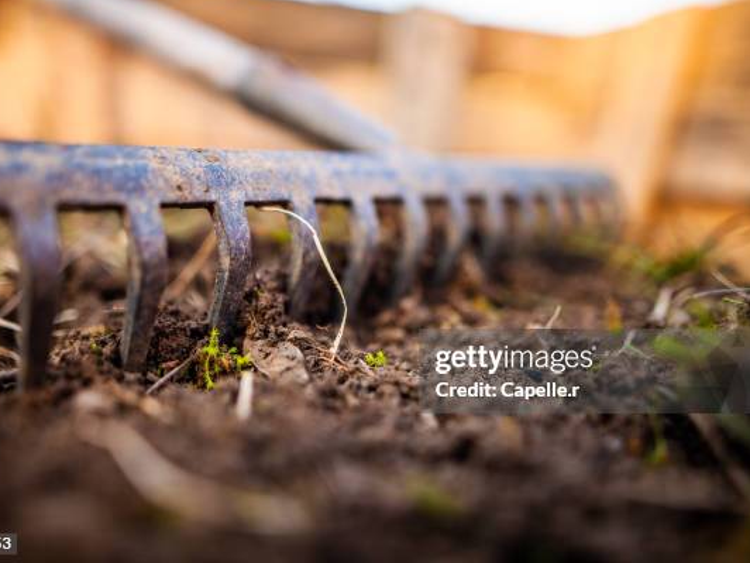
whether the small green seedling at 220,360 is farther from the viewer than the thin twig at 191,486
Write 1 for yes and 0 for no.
1
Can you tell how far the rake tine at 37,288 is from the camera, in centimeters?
18.7
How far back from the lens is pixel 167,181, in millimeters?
214
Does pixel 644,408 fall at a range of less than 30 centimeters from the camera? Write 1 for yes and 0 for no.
1
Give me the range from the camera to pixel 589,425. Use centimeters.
19.5
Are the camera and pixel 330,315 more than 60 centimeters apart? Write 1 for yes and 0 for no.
0
